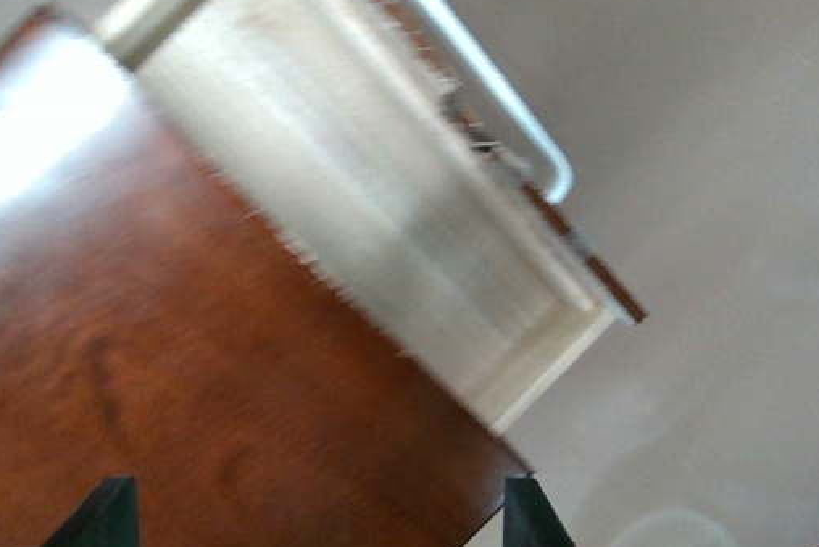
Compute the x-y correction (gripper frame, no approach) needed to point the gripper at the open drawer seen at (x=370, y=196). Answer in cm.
Aligning the claw with the open drawer seen at (x=370, y=196) in the gripper's frame takes 1.7 centimeters right and 8.6 centimeters up.
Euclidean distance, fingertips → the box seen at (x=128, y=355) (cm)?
16.9 centimeters in a straight line.
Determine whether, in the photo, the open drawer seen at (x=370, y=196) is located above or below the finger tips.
In the photo, the open drawer seen at (x=370, y=196) is above the finger tips.
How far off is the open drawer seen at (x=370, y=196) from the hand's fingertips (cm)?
The fingertips are 25.6 centimeters from the open drawer seen at (x=370, y=196).
